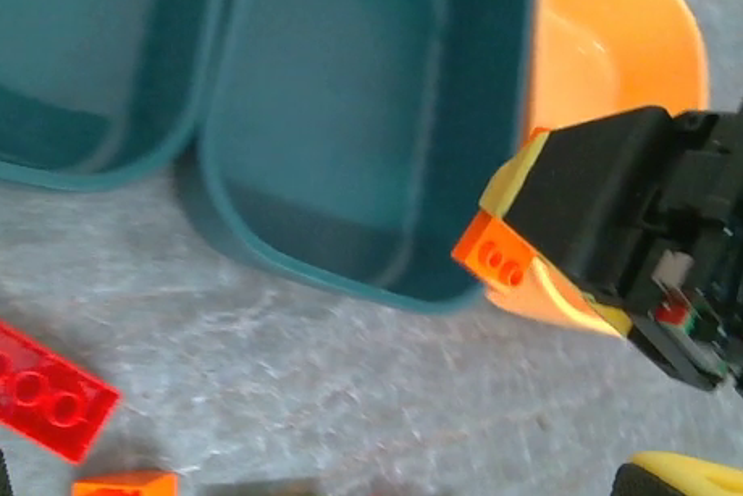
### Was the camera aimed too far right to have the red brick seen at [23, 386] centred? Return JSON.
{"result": "yes"}

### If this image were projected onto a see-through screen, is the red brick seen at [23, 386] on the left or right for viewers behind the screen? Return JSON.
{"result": "right"}

